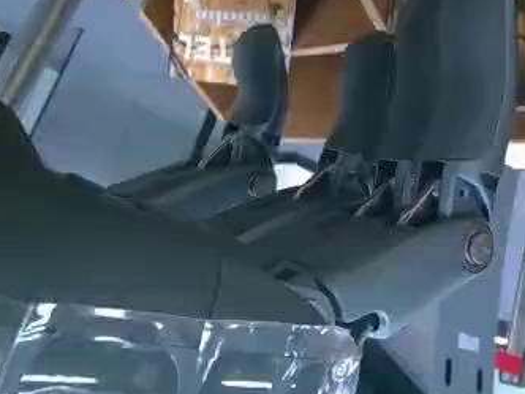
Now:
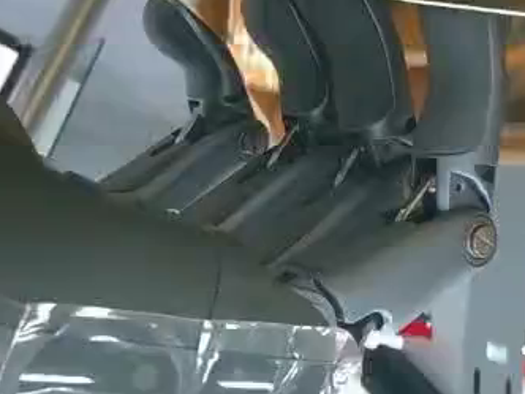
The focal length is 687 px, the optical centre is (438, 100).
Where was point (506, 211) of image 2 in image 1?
hidden
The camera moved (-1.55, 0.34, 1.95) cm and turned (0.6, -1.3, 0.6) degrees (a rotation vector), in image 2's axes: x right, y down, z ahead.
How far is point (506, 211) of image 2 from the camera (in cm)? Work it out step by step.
In image 1: hidden, so can't triangulate
Depth by eye ≈ 133.3 cm
